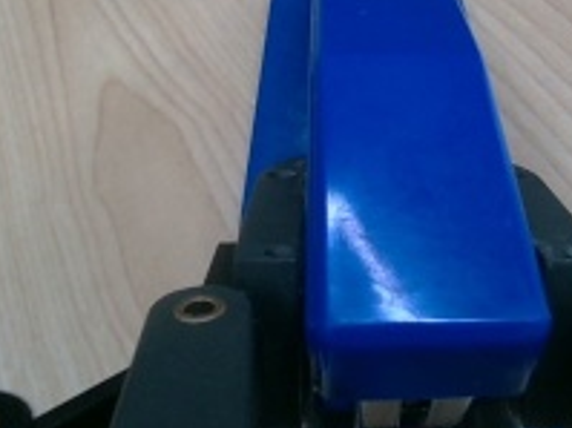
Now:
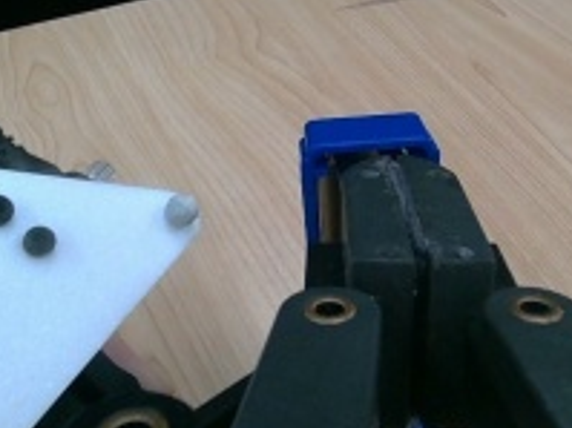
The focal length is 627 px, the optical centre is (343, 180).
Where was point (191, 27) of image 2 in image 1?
out of view
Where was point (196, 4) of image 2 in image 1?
out of view
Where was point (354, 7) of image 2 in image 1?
out of view
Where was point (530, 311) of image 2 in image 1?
on the gripper
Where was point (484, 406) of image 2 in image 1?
on the gripper
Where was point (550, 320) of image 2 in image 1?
on the gripper
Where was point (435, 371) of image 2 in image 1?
on the gripper
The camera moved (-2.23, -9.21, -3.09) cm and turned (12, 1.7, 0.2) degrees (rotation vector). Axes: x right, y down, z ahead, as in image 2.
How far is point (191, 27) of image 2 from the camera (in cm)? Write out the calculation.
In image 1: out of view, so can't triangulate
Depth ≈ 39.2 cm
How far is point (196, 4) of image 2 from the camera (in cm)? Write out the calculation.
In image 1: out of view, so can't triangulate
Depth ≈ 41.1 cm
